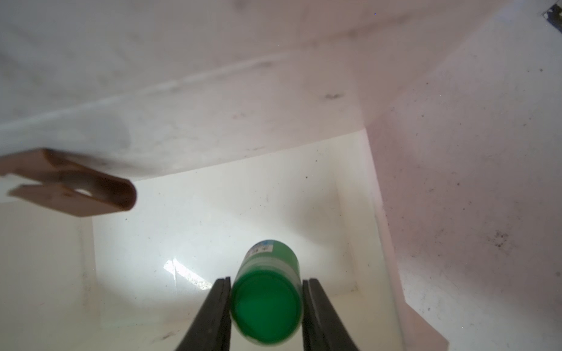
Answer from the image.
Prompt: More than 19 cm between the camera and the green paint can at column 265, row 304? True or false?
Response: false

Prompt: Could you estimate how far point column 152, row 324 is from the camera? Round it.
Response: 18 cm

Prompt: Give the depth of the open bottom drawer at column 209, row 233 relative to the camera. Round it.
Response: 18 cm

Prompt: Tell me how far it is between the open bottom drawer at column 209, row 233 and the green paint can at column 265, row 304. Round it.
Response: 12 cm

